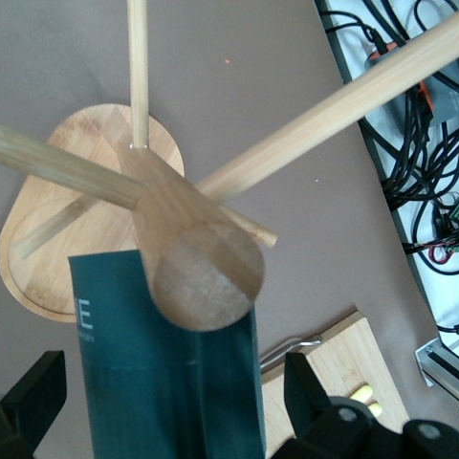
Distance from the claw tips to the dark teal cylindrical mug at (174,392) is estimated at 2.0in.
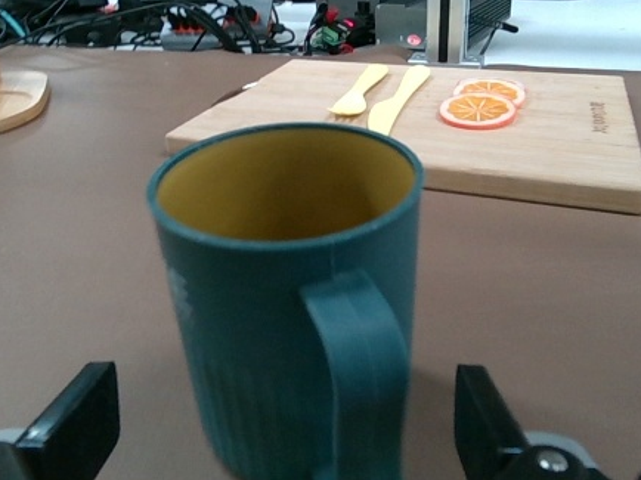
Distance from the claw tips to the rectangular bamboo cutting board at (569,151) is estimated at 11.1in.
